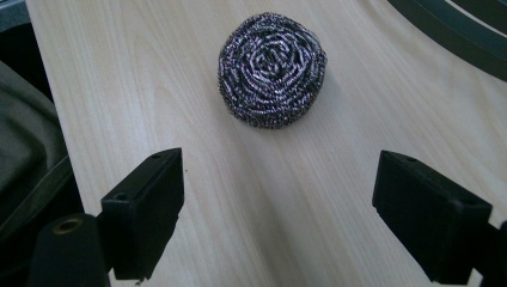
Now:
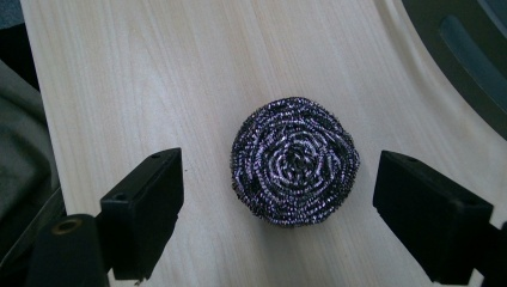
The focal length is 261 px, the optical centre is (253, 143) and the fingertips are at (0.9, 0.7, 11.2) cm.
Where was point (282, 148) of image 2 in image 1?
[260, 48]
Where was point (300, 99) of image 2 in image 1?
[272, 14]
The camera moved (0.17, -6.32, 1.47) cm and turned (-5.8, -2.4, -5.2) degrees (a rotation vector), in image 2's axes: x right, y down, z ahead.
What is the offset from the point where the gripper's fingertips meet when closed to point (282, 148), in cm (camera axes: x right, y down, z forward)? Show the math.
In image 1: (260, 48)
Lens distortion: small
With the camera's turn undone = (260, 48) rotated by (5.8, 2.4, 5.2) degrees = (282, 18)
Shift in y = 18 - 148 = -130 px
Pixels from centre = 18 - 143 = -125 px
Depth = (focal length * move down - pixels from centre * move ahead) / shift = (261 * (-6.32) - (-125) * 1.47) / (-130) = (-1649.52 - (-183.75)) / (-130) = -1465.77 / (-130) = 11.3 cm
Right of the camera = (x - centre x) * depth / focal length = (282 - 253) * 11.3 / 261 = 1.3 cm
Down from the camera = (y - centre y) * depth / focal length = (148 - 143) * 11.3 / 261 = 0.2 cm
From the fingertips = (right, down, depth) - fingertips = (1.3, 0.2, 11.3) - (0.9, 0.7, 11.2) = (0.4, -0.5, 0.1) cm
If I closed now, would that point be between the fingertips? yes
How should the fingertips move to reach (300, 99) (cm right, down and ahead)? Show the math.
In image 1: (272, 14)
Lens distortion: small
With the camera's turn undone = (272, 14) rotated by (5.8, 2.4, 5.2) degrees = (298, -18)
Shift in y = -18 - 99 = -117 px
Pixels from centre = -18 - 143 = -161 px
Depth = (focal length * move down - pixels from centre * move ahead) / shift = (261 * (-6.32) - (-161) * 1.47) / (-117) = (-1649.52 - (-236.67)) / (-117) = -1412.85 / (-117) = 12.1 cm
Right of the camera = (x - centre x) * depth / focal length = (300 - 253) * 12.1 / 261 = 2.2 cm
Down from the camera = (y - centre y) * depth / focal length = (99 - 143) * 12.1 / 261 = -2.0 cm
From the fingertips = (right, down, depth) - fingertips = (2.2, -2.0, 12.1) - (0.9, 0.7, 11.2) = (1.3, -2.7, 0.9) cm
If I closed now, would that point be between the fingertips? no
